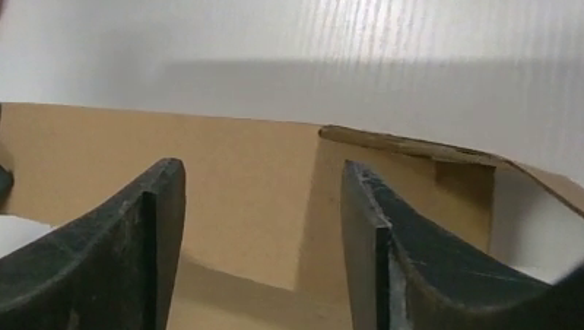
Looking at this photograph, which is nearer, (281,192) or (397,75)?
(281,192)

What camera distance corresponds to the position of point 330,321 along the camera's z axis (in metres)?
0.290

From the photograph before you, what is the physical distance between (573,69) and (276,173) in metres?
0.127

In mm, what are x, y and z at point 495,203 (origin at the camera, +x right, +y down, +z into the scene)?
(81, 15, 256)

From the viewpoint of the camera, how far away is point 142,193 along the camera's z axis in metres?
0.119

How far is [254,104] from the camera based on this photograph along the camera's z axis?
32.4 centimetres

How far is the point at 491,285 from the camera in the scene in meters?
0.076

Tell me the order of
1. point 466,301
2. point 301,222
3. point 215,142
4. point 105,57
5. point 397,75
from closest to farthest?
point 466,301 → point 301,222 → point 215,142 → point 397,75 → point 105,57

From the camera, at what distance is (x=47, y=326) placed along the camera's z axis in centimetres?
7.3

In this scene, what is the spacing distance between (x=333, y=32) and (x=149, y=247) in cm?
20.3

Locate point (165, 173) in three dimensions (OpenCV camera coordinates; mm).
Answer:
(-28, 2, 139)

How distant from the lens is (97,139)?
0.828 feet

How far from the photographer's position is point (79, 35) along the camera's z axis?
0.404m

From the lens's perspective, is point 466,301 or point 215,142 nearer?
point 466,301

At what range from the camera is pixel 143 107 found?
0.367 m

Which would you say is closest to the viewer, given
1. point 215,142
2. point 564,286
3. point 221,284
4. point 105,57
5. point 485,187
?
point 564,286

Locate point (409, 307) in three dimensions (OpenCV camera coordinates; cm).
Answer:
(1.4, 1.7, 8.0)

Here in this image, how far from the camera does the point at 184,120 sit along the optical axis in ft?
0.744

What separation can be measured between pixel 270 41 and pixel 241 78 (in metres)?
0.025

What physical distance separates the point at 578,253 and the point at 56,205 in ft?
0.672

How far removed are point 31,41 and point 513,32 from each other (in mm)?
326

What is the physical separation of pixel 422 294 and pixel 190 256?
15.0 centimetres

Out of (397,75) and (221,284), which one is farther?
(221,284)
